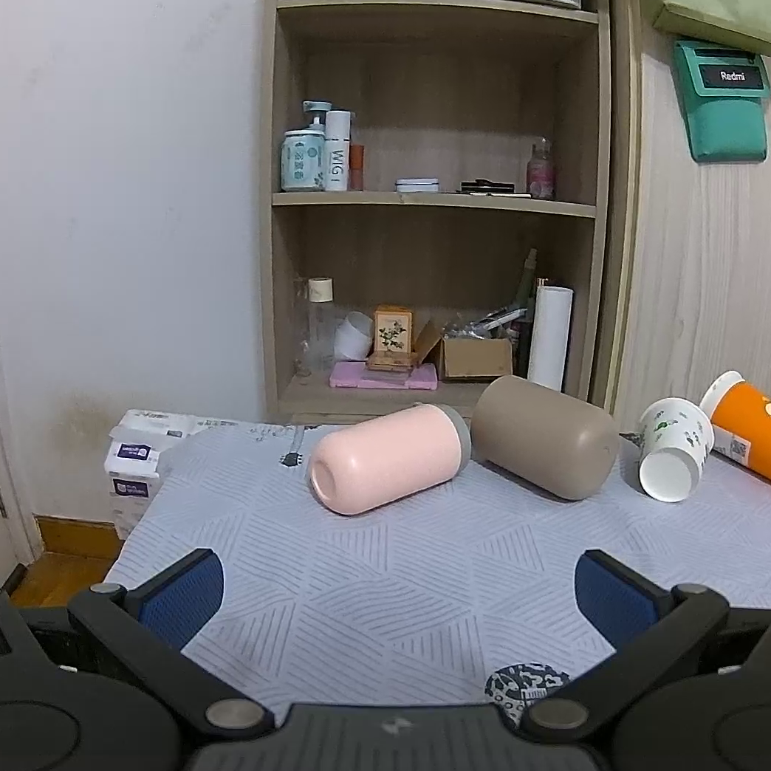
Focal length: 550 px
- Trimming a strip off just one side edge, which side, right or left, would you crop to cut out the tan bottle located at (548, 438) but keep the white paper cup located at (675, 431)?
- left
- From the camera's viewpoint, would 'go left of the white paper cup located at (675, 431)' be a good hint for finding the tan bottle located at (548, 438)?
- yes
- If you walked around to the far side and faced the camera, would the pink bottle located at (379, 461) be on your right or left relative to the orange cup located at (757, 431)?
- right
- If the wrist camera were rolled a half turn about its viewing axis before the shot, which side of the pink bottle located at (379, 461) would the orange cup located at (757, 431) appear on, left or right?
- left
